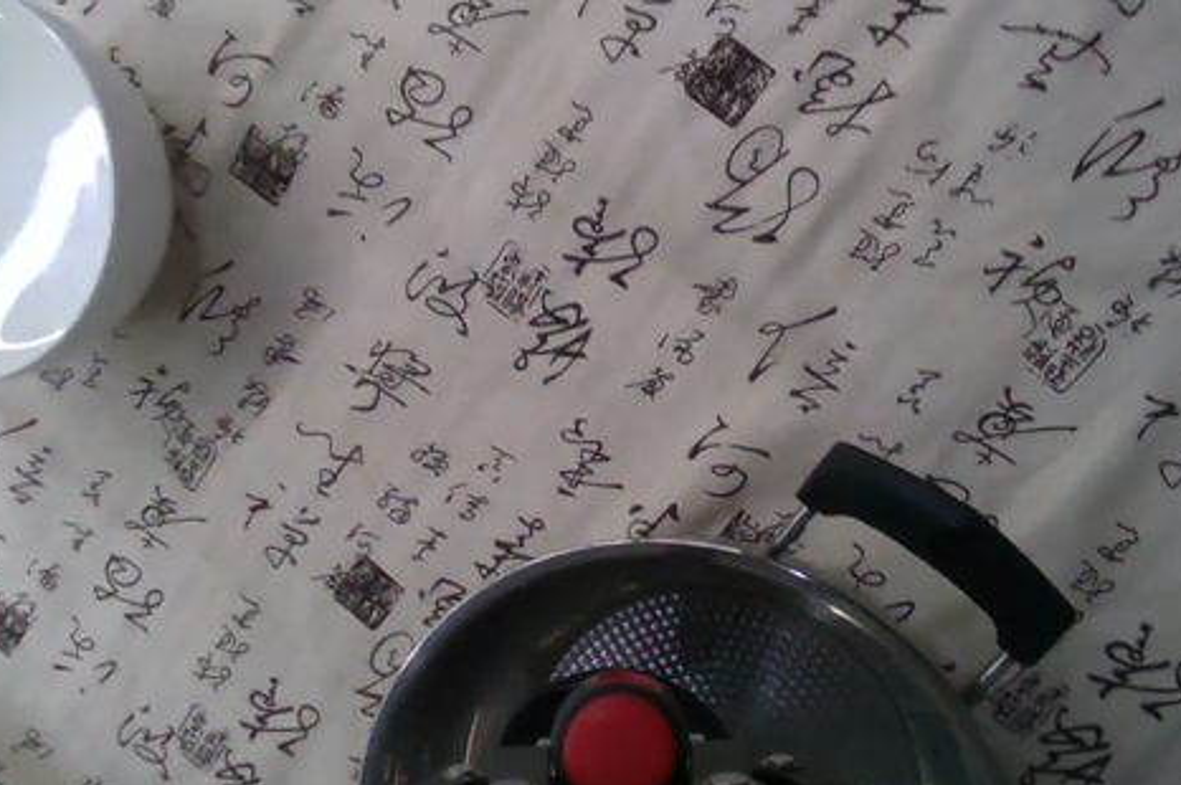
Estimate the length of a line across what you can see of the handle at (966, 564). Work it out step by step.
Actual span ≈ 10.3 cm
Opposite edges: (823, 460), (1062, 634)
Span in the image = √((1062 − 823)² + (634 − 460)²) = 296 px
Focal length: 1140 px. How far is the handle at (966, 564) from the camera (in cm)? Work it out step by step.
Distance = focal length × actual span ÷ span in the image = 1140 × 10.3 ÷ 296 = 39.7 cm
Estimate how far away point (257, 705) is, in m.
0.621
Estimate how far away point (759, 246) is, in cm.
51.5
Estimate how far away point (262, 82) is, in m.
0.565
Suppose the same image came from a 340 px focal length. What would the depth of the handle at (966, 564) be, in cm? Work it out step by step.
Distance = focal length × actual span ÷ span in the image = 340 × 10.3 ÷ 296 = 11.8 cm
